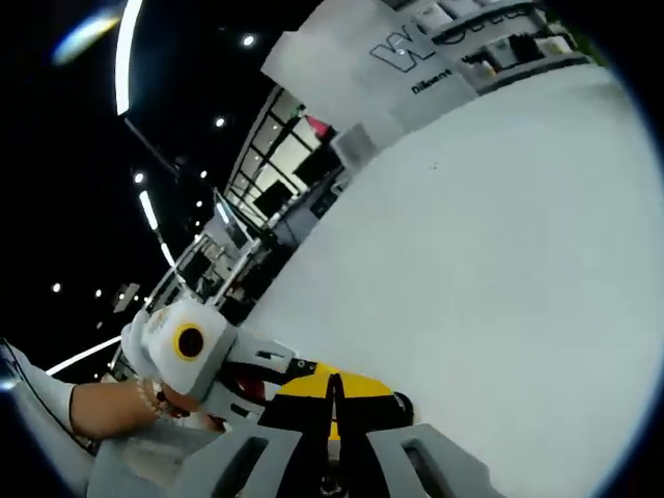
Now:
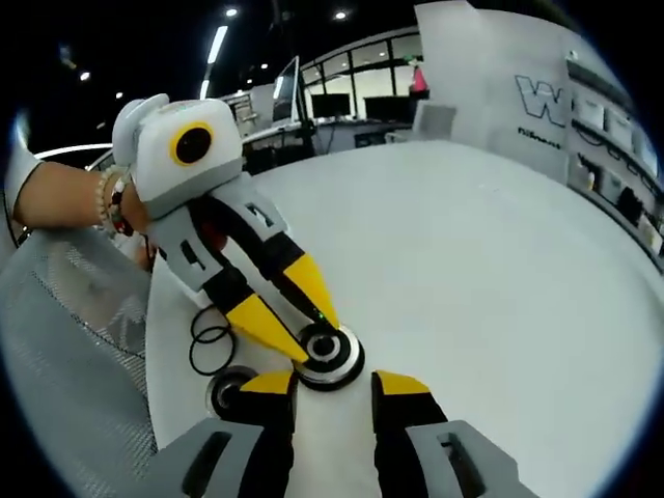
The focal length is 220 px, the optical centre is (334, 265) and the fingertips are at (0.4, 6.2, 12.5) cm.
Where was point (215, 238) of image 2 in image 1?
[254, 387]
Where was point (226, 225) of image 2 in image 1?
[255, 374]
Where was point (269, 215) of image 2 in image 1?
[276, 352]
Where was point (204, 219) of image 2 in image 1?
[237, 378]
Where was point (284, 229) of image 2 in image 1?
[293, 355]
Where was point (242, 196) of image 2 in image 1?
[249, 350]
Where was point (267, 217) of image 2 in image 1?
[276, 354]
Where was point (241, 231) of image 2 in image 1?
[267, 374]
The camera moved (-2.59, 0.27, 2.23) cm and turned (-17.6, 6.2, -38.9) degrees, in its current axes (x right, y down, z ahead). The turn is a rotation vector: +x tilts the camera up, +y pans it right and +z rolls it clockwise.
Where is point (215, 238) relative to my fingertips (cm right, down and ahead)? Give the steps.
Match in image 1: (254, 387)
Lens distortion: too large to triangulate
Depth by eye ≈ 15.3 cm
Right of the camera ≈ -9.4 cm
Down from the camera ≈ -2.1 cm
From the fingertips = (right, down, depth) − fingertips = (-9.4, -2.1, 15.3) − (0.4, 6.2, 12.5) = (-9.8, -8.3, 2.8) cm
Between the fingers? no
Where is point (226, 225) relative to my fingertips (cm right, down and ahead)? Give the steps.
Match in image 1: (255, 374)
Lens distortion: too large to triangulate
Depth by eye ≈ 14.2 cm
Right of the camera ≈ -7.7 cm
Down from the camera ≈ -2.8 cm
From the fingertips = (right, down, depth) − fingertips = (-7.7, -2.8, 14.2) − (0.4, 6.2, 12.5) = (-8.1, -9.0, 1.7) cm
Between the fingers? no
